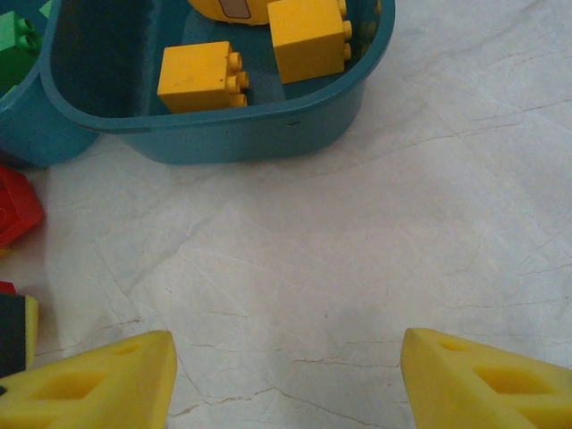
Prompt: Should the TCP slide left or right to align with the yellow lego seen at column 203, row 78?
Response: left

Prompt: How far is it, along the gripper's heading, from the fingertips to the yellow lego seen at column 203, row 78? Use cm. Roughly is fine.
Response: 13

